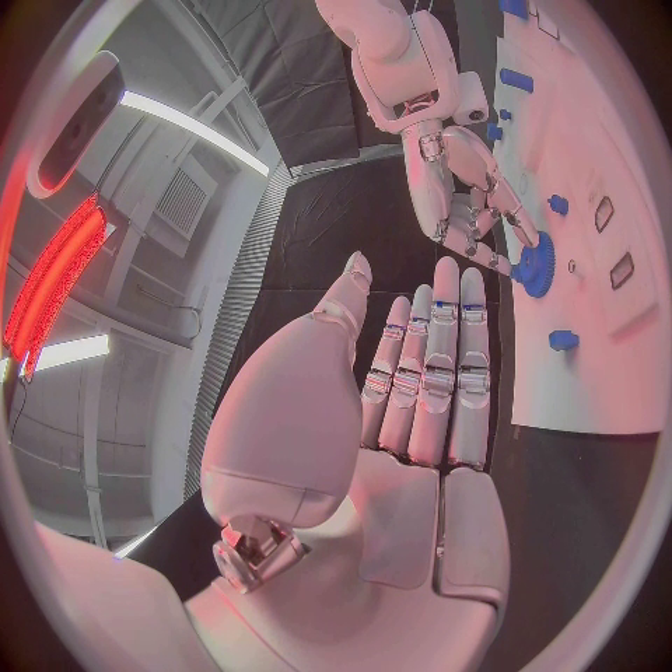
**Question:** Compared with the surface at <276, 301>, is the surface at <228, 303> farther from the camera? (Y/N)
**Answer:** Y

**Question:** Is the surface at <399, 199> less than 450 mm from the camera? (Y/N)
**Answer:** N

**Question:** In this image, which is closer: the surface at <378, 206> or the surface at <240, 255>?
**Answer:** the surface at <378, 206>

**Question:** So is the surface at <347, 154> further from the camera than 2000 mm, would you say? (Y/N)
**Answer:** N

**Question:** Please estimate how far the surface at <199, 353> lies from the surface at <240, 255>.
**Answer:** 742 mm

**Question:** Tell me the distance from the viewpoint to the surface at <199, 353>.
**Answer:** 1330 mm

